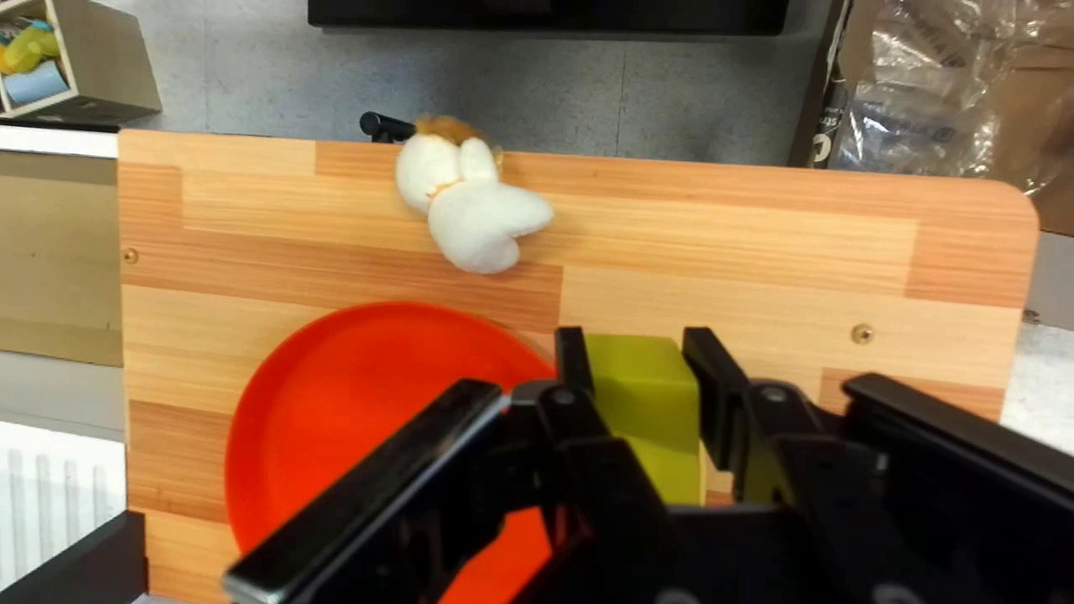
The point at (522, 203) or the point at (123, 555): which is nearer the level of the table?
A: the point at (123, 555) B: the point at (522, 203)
A
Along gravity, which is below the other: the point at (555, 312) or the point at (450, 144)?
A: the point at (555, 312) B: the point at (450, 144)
A
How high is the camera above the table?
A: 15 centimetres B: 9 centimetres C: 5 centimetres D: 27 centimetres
D
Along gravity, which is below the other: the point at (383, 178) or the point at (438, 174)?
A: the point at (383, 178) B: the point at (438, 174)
A
